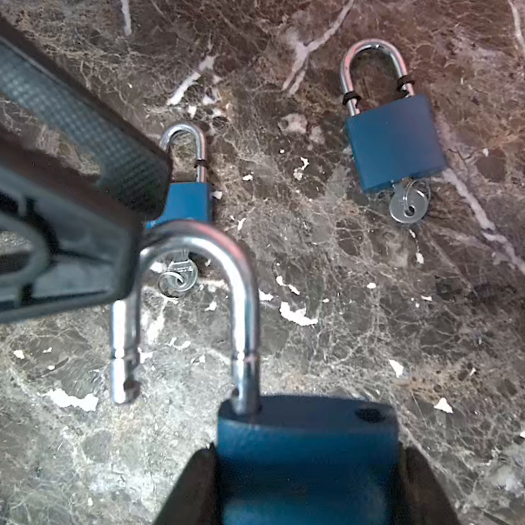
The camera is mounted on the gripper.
**how long is the blue padlock at [393, 139] actually, not in the image
A rough figure will do.**
about 10 centimetres

**Quick check: the blue padlock at [393, 139] wider than 10 centimetres?**
nope

